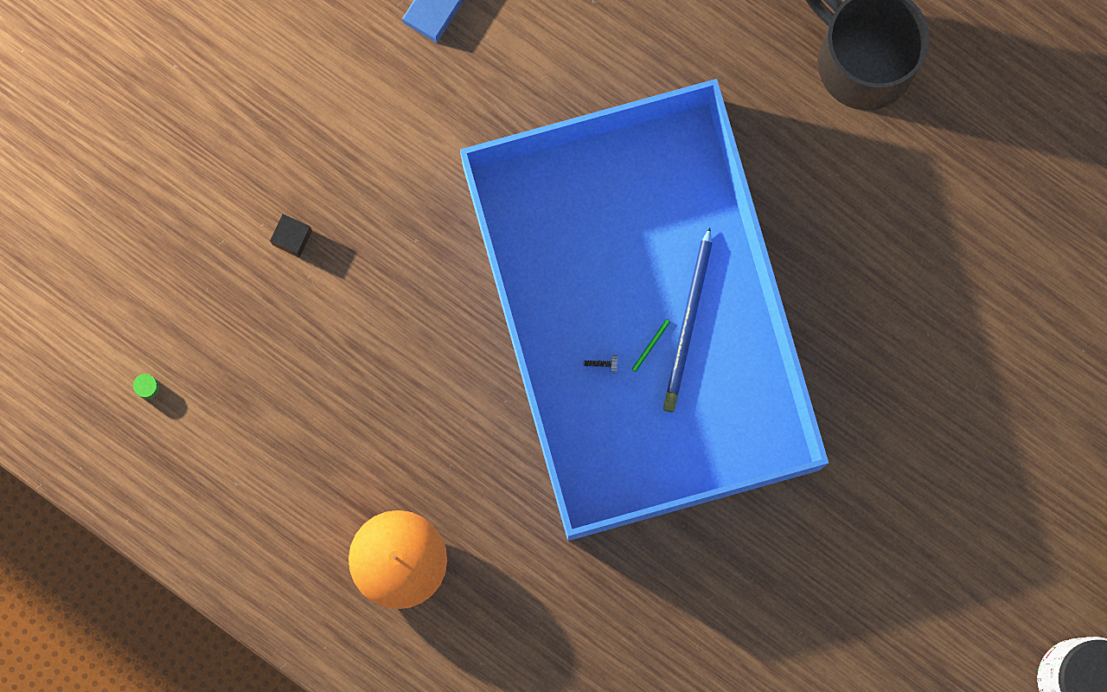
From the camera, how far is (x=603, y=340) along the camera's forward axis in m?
2.291

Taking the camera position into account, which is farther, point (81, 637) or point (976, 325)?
point (81, 637)

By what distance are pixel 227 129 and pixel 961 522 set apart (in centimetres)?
64.0

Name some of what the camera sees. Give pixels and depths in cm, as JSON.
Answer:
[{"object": "cube", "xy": [291, 235], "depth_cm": 228.1}, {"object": "cap", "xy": [146, 386], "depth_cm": 227.4}]

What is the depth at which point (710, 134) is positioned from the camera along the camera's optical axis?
2.310 m

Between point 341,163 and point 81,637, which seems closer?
point 341,163

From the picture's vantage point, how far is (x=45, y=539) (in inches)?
113.94

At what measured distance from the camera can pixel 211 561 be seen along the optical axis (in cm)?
227.5

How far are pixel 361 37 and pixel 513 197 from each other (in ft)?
0.568

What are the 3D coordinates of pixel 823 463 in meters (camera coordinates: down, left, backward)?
(0.087, -0.200, -2.208)

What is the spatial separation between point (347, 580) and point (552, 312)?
0.258 meters

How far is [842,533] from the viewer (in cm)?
227.7

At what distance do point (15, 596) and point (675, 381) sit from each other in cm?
89.0

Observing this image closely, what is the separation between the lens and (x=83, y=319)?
90.42 inches

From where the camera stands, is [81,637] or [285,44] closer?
[285,44]

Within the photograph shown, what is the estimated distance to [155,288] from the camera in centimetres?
229.9

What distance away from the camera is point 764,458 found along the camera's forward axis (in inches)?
89.80

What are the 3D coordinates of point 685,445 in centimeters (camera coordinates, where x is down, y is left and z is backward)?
(7.6, -10.1, -228.2)
